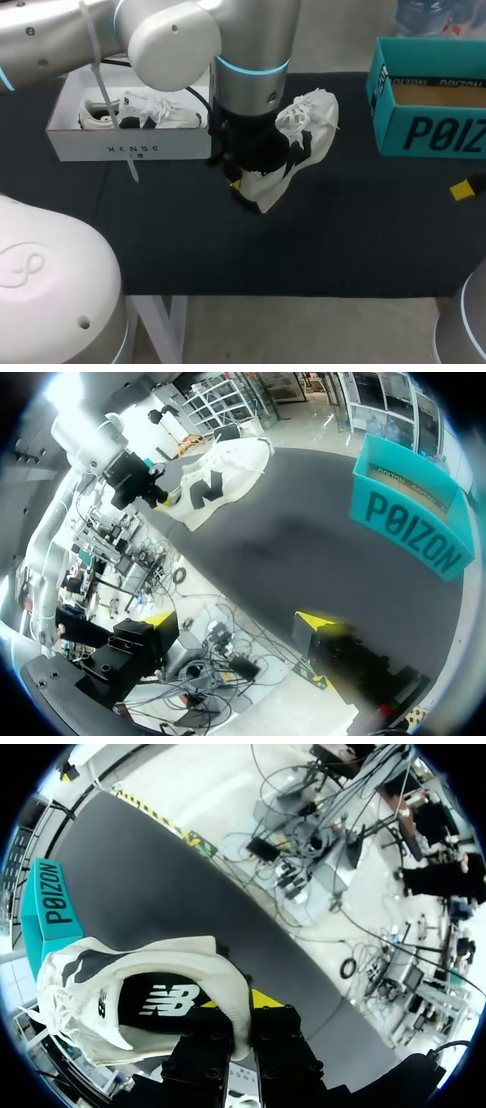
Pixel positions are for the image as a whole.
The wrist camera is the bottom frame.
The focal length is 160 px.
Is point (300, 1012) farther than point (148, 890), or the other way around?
point (300, 1012)

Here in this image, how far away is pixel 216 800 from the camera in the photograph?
1004mm

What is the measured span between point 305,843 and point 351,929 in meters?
0.819

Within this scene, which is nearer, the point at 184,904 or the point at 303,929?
the point at 184,904

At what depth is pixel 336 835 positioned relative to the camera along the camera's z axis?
80.7 centimetres

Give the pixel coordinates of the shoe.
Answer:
[137,1002]

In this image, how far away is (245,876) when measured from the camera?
3.199 ft

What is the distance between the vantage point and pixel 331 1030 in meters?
0.357

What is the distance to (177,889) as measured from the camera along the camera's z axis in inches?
11.98

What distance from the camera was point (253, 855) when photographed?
942 millimetres

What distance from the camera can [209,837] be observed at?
3.328ft

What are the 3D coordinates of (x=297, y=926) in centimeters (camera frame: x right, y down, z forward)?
(38.4, -2.6, 109.3)

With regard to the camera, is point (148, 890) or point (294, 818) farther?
point (294, 818)

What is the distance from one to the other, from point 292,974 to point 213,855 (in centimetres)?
97.9

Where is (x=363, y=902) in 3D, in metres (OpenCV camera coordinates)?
(1.080, -0.246, 1.142)

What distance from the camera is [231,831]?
0.953 meters

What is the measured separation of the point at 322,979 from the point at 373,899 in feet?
4.616

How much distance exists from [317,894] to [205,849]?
2.776 ft
